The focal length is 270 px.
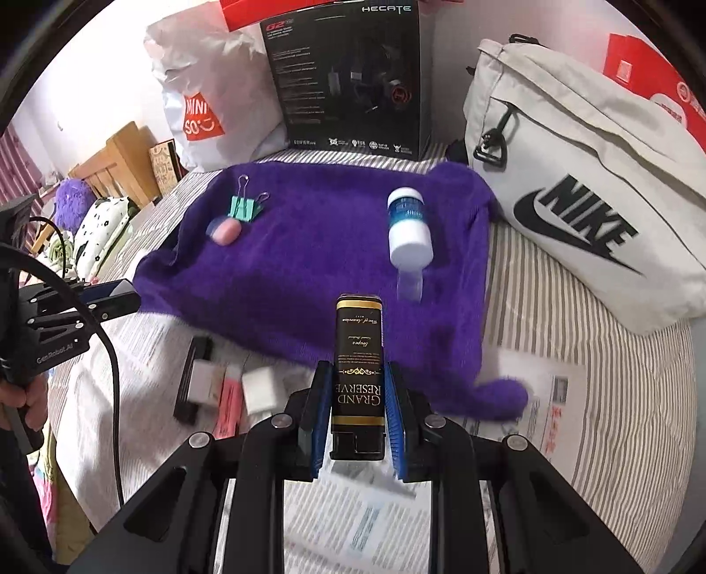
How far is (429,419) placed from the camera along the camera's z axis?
0.255 ft

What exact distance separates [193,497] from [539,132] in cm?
30.3

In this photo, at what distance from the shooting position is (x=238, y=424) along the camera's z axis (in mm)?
174

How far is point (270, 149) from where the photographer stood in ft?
1.257

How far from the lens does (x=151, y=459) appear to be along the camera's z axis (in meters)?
0.155

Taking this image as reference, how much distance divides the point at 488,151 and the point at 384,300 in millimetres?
179

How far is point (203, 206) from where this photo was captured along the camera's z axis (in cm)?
28.8

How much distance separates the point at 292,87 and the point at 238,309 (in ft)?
1.034

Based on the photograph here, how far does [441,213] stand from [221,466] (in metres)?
0.269

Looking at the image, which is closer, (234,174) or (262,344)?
(262,344)

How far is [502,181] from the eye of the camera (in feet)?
0.724

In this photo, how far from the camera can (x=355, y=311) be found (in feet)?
0.434

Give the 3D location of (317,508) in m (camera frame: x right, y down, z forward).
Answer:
(-0.028, 0.141, 0.143)

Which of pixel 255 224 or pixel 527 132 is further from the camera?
pixel 255 224

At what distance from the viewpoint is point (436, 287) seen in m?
0.221

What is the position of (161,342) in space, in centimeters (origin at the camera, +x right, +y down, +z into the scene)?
(-20.6, 4.4, 22.7)

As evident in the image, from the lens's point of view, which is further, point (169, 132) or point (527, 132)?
point (169, 132)

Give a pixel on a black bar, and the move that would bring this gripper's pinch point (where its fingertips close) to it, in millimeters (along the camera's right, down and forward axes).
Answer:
(182,401), offset (-148, 48, 51)
